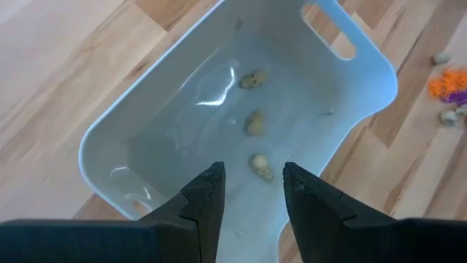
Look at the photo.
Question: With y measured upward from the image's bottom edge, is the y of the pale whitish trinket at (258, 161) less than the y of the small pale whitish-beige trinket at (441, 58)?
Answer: yes

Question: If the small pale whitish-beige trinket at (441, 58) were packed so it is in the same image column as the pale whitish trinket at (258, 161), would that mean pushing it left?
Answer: yes

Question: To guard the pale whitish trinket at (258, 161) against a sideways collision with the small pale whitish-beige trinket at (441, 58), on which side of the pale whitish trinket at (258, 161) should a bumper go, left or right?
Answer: right

